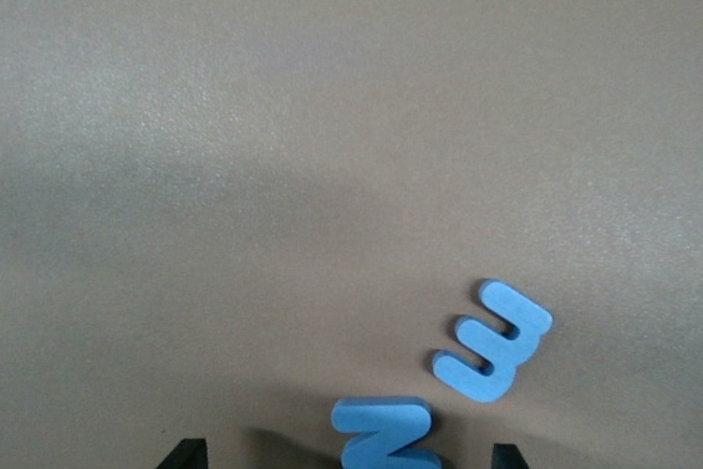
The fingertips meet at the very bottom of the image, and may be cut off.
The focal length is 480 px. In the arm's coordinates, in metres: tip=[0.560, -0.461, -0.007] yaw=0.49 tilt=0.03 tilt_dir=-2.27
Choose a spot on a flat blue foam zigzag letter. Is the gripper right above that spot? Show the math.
Flat blue foam zigzag letter: pixel (386, 455)
Going straight down, the gripper lands at: (350, 466)
Gap right in the image ≈ 0.013 m
Gap up in the image ≈ 0.007 m
Image right, in the arm's axes = (cos(yaw), sin(yaw)) = (cos(0.49), sin(0.49)) = (0.882, 0.471)
Image up, in the arm's axes = (-sin(yaw), cos(yaw)) = (-0.471, 0.882)
Move = gap right · image right + gap up · image up = 0.013 · (0.882, 0.471) + 0.007 · (-0.471, 0.882) = (0.008, 0.012) m
New position = tip + move = (0.560, -0.461) + (0.008, 0.012) = (0.568, -0.449) m
Distance to move = √(0.008² + 0.012²) = 0.014 m
Lined up (within 0.02 m)? 0.014 < 0.02, so yes
